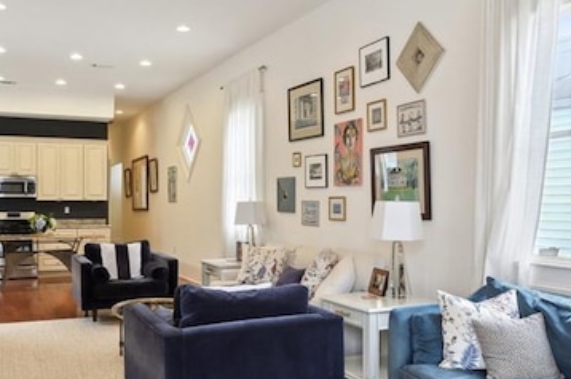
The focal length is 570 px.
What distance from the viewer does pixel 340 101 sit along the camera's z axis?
5130mm

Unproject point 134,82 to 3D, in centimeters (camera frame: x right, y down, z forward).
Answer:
(-233, -166, 871)

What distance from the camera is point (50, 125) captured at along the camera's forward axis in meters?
10.00

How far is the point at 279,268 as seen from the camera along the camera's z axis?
543cm

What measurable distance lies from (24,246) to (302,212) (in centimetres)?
542

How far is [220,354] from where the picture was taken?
2.88 metres

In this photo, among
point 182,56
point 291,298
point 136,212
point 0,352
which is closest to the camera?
point 291,298

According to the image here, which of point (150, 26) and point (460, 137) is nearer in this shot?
point (460, 137)

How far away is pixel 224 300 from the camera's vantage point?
2998 millimetres

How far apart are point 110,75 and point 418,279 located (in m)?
5.80

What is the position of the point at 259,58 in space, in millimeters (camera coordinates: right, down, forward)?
(-312, -1522, 6630)

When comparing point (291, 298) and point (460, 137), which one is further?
point (460, 137)

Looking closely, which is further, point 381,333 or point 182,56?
point 182,56

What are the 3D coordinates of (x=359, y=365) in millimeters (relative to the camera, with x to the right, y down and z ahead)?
(510, 1225, 4020)

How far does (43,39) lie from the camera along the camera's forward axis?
623 cm

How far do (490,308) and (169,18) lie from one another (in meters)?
4.12

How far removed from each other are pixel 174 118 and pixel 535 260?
716 cm

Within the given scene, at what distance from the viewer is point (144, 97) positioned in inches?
396

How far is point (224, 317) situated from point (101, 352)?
2.31 meters

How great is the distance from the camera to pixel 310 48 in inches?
221

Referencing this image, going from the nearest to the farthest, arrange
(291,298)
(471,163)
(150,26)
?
(291,298), (471,163), (150,26)

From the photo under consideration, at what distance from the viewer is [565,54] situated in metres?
3.30

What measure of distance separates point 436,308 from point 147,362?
1.61 metres
